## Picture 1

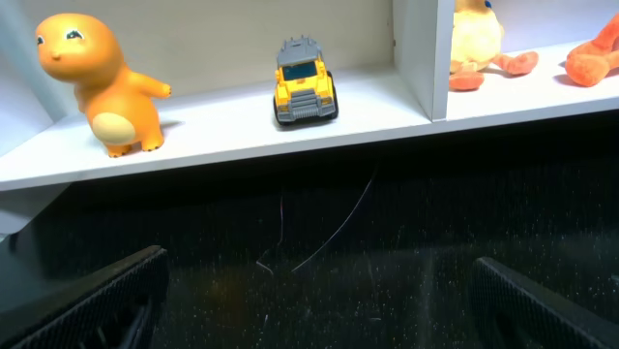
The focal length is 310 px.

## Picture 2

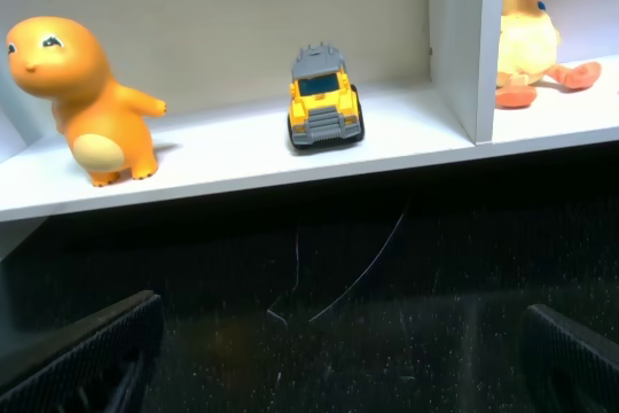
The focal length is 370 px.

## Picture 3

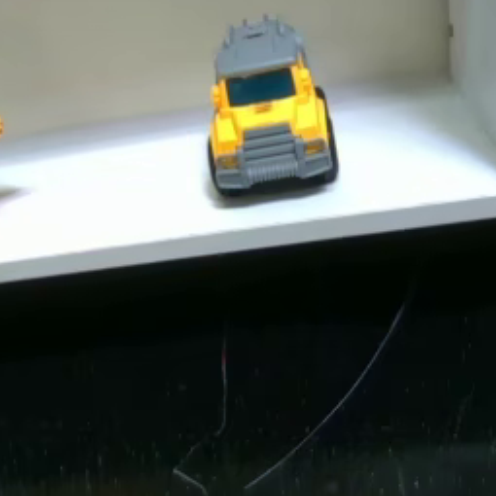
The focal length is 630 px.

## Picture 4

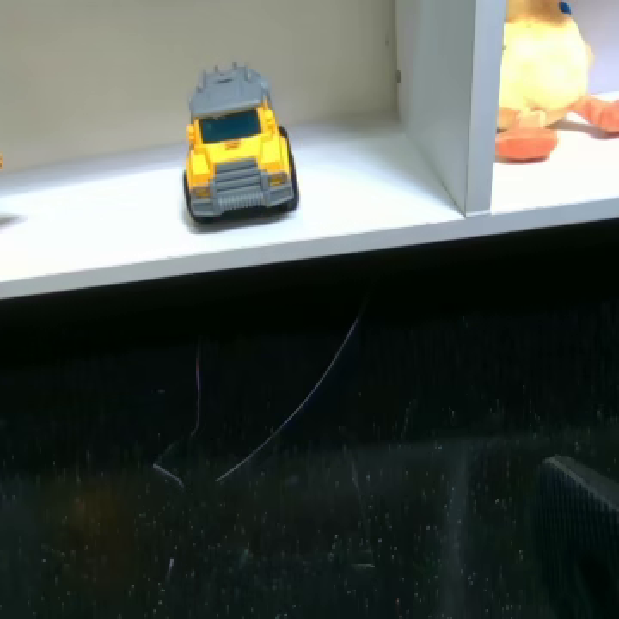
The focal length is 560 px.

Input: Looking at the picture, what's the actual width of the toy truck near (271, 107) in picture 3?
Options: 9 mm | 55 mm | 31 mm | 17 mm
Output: 55 mm
